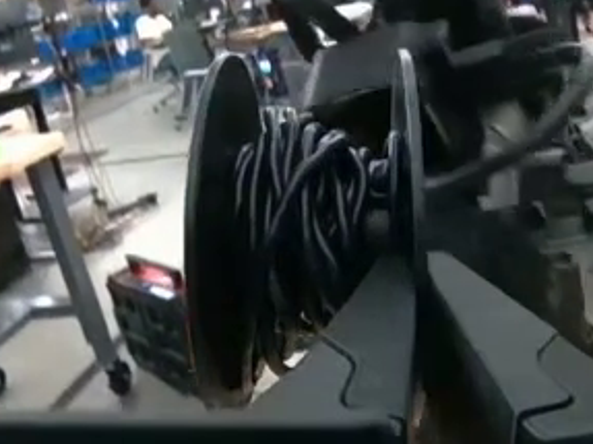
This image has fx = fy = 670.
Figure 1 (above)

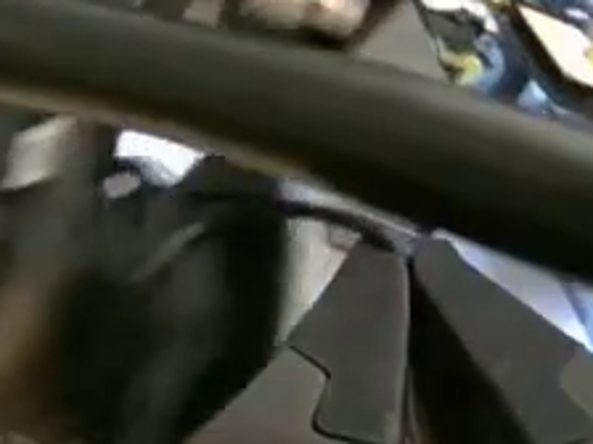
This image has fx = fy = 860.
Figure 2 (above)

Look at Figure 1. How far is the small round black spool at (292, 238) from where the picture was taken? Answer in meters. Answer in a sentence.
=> The small round black spool at (292, 238) has a depth from the camera of 0.120 metres.
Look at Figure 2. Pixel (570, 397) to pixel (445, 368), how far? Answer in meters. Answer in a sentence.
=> The direct distance between pixel (570, 397) and pixel (445, 368) works out to 0.017 metres.
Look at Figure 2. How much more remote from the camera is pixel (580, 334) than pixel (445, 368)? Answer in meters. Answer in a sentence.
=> The additional distance from the camera to pixel (580, 334), beyond pixel (445, 368), is 2.654 metres.
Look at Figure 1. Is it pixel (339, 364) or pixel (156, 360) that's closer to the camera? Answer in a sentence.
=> Looking at pixel (339, 364) and pixel (156, 360), the camera sits closer to pixel (339, 364).
